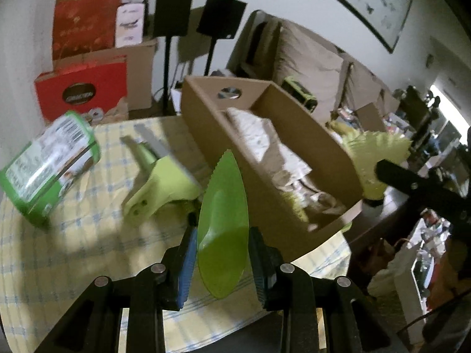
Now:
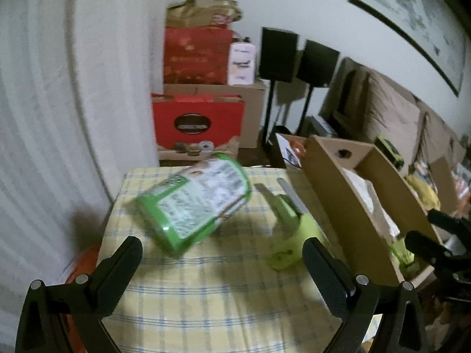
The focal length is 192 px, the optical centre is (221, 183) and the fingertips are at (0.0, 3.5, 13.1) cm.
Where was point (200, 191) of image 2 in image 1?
[39, 151]
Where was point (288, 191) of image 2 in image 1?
[148, 138]
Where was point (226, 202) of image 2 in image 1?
[65, 157]
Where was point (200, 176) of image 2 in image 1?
[41, 136]
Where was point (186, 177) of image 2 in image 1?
[32, 140]
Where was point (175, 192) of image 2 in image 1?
[19, 157]
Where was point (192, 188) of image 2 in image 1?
[31, 149]
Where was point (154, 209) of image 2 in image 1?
[5, 178]
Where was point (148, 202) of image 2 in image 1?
[2, 173]
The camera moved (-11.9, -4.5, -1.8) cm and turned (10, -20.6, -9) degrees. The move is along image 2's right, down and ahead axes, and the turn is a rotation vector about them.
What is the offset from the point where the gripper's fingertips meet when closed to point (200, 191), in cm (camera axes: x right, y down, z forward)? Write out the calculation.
Same point in image 1: (39, 151)
Lens distortion: too large to triangulate
Estimated depth ≈ 23.9 cm
Right of the camera = (x − centre x) × depth ÷ focal length = (200 − 221) × 23.9 ÷ 192 = -2.6 cm
Down from the camera = (y − centre y) × depth ÷ focal length = (191 − 183) × 23.9 ÷ 192 = 1.0 cm
Offset = (right, down, depth) − fingertips = (-2.6, 1.0, 23.9) − (0.0, 3.5, 13.1) = (-2.6, -2.5, 10.8) cm
If I closed now, would that point be between the fingertips? no
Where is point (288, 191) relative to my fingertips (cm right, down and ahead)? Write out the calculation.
Same point in image 1: (148, 138)
Lens distortion: too large to triangulate
Estimated depth ≈ 32.0 cm
Right of the camera ≈ 11.6 cm
Down from the camera ≈ 1.4 cm
Offset = (right, down, depth) − fingertips = (11.6, 1.4, 32.0) − (0.0, 3.5, 13.1) = (11.6, -2.1, 18.9) cm
If I closed now, would that point be between the fingertips? no
